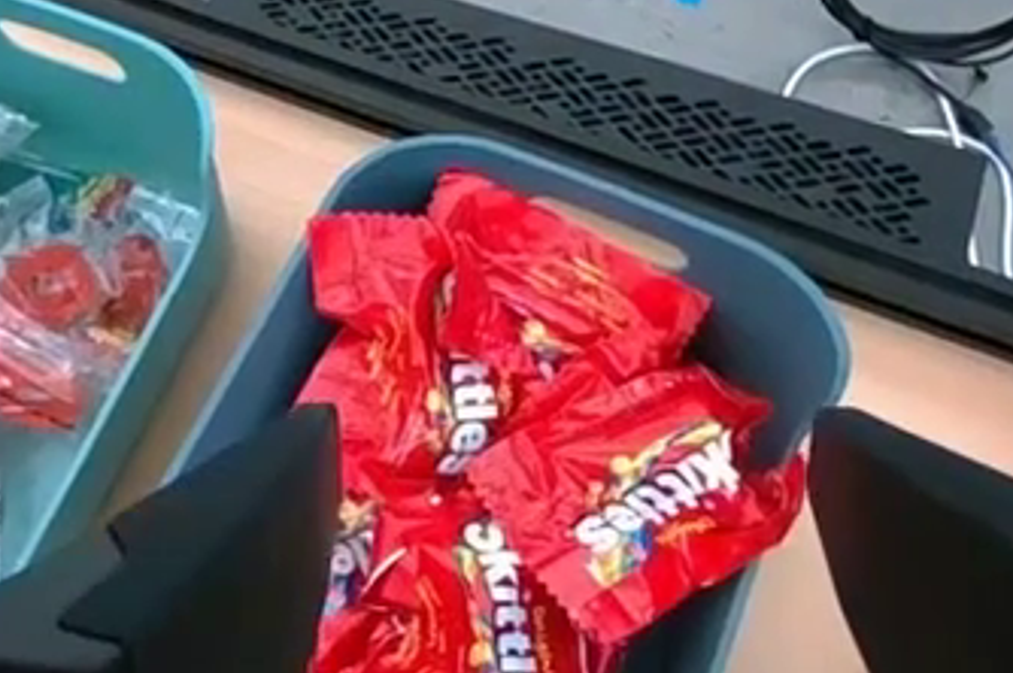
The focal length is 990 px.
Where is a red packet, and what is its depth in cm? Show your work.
Location: (626, 498)
Opposite edges: (531, 564), (766, 407)
Span in pixels = sqrt((766 - 531)^2 + (564 - 407)^2) = 283 px
True span: about 7.2 cm
Distance = focal length * true span / span in pixels = 990 * 7.2 / 283 = 25.2 cm
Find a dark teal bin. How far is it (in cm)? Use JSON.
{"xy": [768, 344], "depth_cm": 26.1}
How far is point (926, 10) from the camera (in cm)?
135.1
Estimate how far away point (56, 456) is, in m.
0.310
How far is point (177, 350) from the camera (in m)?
0.313
